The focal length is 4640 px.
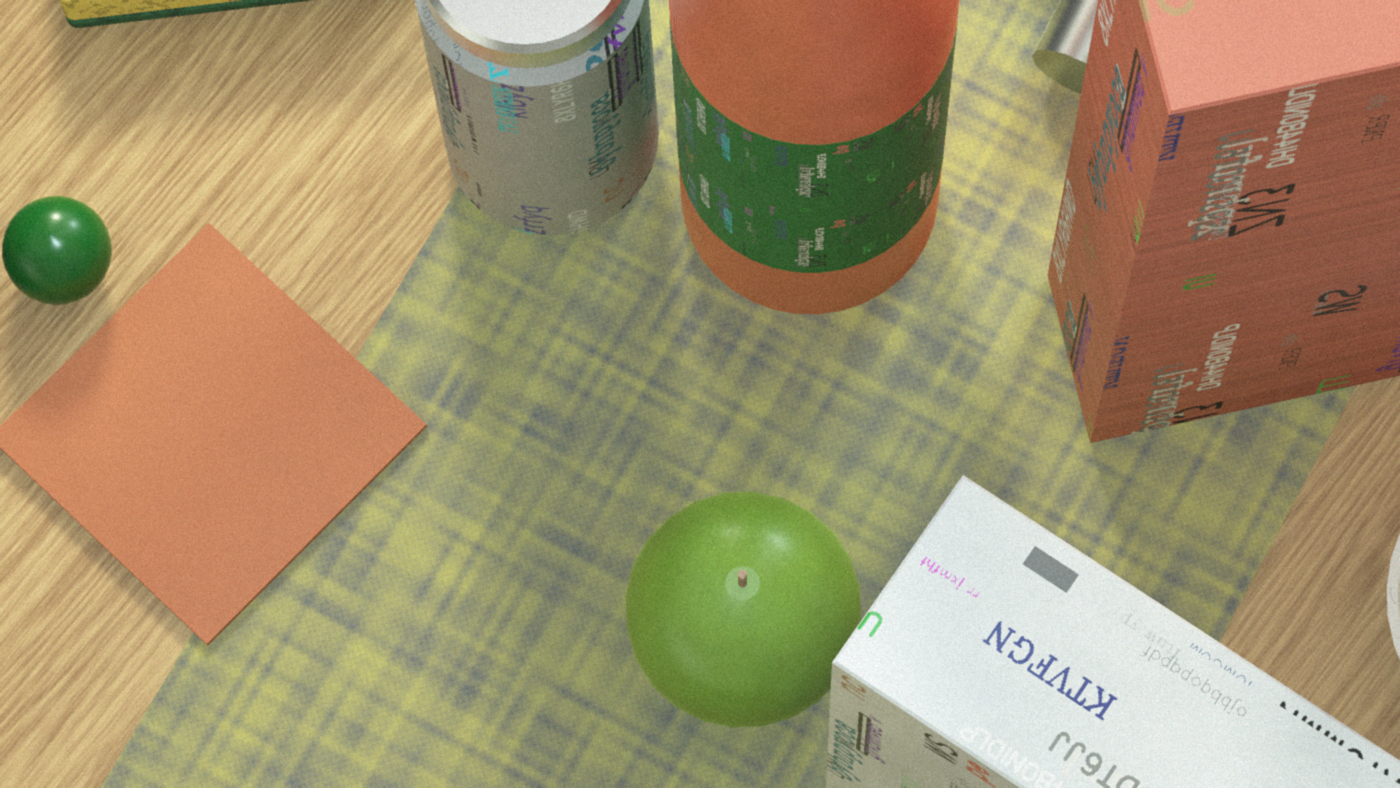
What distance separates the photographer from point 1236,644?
4.359 ft

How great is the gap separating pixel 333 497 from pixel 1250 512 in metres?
0.265

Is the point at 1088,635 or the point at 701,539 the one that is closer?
the point at 1088,635

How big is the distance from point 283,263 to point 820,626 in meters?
0.207

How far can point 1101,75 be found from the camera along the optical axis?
116.5 cm

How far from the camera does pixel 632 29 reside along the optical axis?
4.072ft

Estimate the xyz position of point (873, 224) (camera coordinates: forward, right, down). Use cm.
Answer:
(128.9, 4.8, -4.7)

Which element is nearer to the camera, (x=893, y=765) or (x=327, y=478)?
(x=893, y=765)

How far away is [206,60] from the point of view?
1383mm

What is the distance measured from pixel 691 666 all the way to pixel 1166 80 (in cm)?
27.2

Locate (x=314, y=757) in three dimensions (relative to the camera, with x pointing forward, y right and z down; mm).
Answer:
(1322, -110, 104)

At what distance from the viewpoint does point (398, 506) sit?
1342mm

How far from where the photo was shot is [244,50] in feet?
4.541

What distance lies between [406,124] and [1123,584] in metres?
0.336

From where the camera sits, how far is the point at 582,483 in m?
1.343

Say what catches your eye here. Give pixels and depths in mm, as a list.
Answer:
- tile (208, 433): 1347 mm

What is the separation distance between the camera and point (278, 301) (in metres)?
1.358

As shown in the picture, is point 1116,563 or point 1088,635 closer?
point 1088,635
